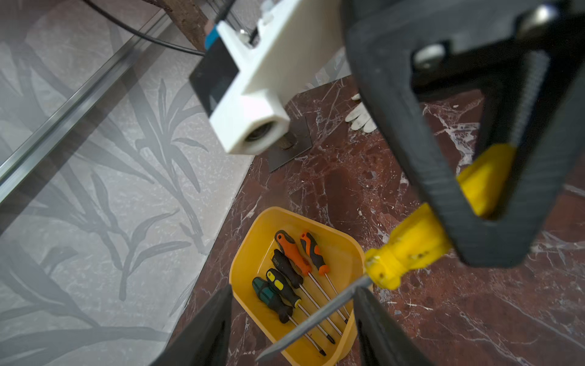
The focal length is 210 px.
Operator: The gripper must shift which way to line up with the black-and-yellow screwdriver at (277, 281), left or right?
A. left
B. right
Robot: A
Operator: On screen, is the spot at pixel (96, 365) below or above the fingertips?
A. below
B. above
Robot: A
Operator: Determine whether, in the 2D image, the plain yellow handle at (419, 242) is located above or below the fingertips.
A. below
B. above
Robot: B
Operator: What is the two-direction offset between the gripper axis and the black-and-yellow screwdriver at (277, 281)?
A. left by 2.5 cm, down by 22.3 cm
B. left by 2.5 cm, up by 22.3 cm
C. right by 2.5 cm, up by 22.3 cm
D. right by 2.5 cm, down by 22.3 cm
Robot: A
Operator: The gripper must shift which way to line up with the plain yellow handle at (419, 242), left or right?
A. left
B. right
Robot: B
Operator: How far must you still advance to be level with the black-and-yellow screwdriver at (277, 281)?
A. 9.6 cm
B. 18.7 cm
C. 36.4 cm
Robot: B
